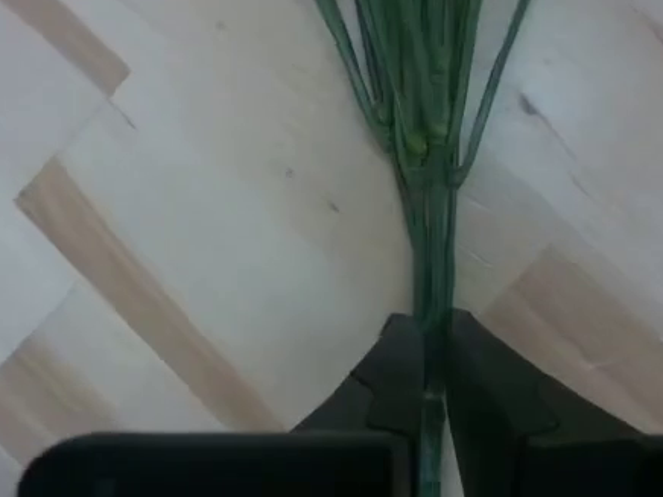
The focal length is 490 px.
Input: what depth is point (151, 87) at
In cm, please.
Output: Roughly 8.9 centimeters.
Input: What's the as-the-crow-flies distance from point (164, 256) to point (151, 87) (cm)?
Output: The distance is about 3.0 centimeters.
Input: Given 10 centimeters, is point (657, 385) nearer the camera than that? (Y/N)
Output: Y
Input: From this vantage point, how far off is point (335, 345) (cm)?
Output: It's about 8.2 centimeters away.
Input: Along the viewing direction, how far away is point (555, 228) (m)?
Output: Around 0.074 meters.
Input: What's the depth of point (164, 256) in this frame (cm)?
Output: Depth: 9.0 centimeters.
